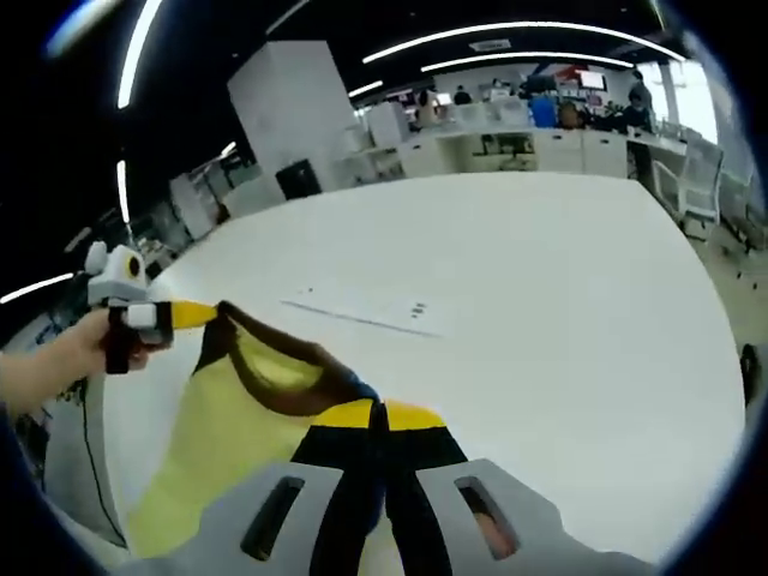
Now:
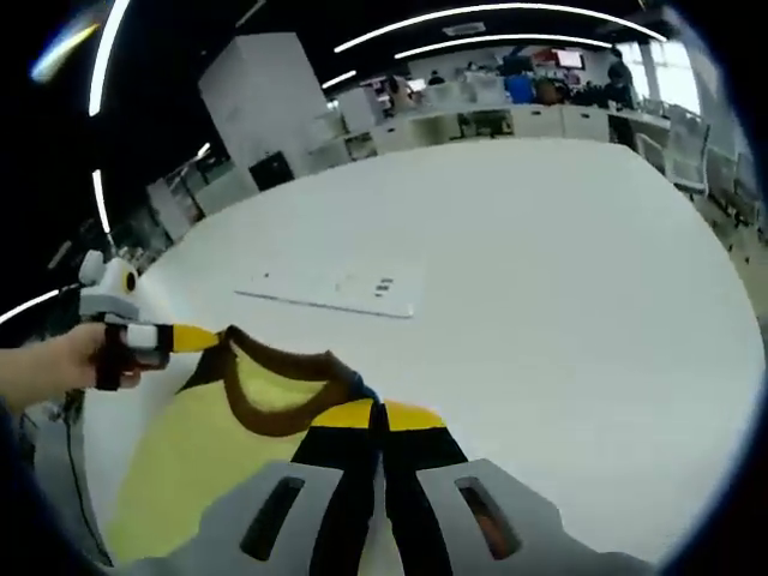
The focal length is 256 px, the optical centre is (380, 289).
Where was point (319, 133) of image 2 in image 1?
[347, 145]
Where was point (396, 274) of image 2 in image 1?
[426, 298]
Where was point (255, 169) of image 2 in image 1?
[281, 176]
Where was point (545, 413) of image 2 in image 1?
[533, 412]
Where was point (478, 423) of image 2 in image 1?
[485, 415]
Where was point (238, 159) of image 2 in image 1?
[264, 164]
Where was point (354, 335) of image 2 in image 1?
[394, 347]
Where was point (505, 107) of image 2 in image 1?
[528, 130]
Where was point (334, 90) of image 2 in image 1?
[360, 99]
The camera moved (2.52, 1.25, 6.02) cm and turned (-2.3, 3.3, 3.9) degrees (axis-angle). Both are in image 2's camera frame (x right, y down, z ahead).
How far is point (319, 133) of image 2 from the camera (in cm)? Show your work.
Same point in image 1: (347, 145)
Lens distortion: too large to triangulate
Depth ≈ 211.5 cm
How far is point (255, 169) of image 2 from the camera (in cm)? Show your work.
Same point in image 1: (281, 176)
Lens distortion: too large to triangulate
Depth ≈ 218.1 cm
